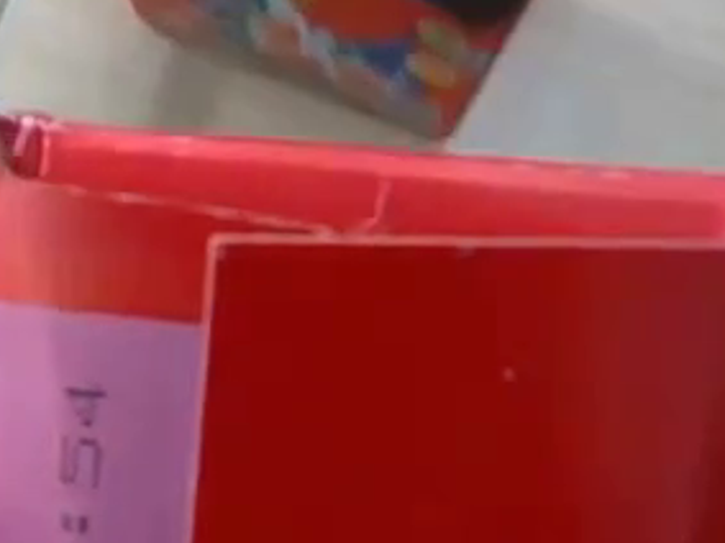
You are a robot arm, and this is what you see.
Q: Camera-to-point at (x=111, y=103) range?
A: The distance between the lens and the point at (x=111, y=103) is 166 millimeters.
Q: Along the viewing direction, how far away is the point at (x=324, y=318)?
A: The camera's distance to the point at (x=324, y=318) comes out to 42 millimeters.
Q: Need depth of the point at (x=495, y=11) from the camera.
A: From where the picture was taken, the point at (x=495, y=11) is about 118 millimeters away.
